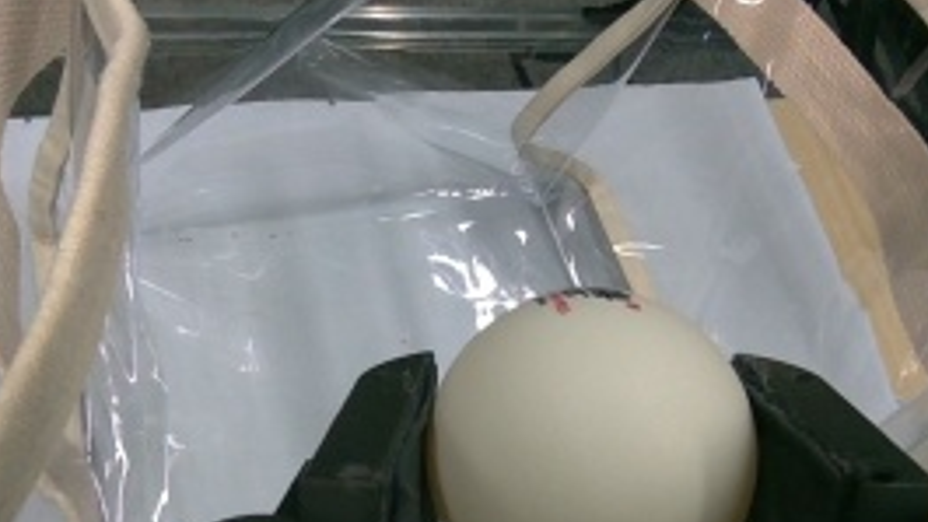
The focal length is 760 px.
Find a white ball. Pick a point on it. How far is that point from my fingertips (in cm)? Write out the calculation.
Where the fingertips would meet: at (580, 414), depth ≈ 11.2 cm
White ball: at (590, 436), depth ≈ 8.1 cm
Ahead = object depth - fingertip depth = 8.1 - 11.2 = -3.1 cm
Right of the fingertips ≈ -0.1 cm
Down from the fingertips ≈ 0.0 cm
Distance = sqrt(ahead^2 + right^2 + down^2) = sqrt((-3.1)^2 + (-0.1)^2 + 0.0^2) = 3.1 cm
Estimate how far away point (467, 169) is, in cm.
36.1
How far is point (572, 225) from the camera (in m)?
0.37
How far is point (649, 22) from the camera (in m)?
0.28
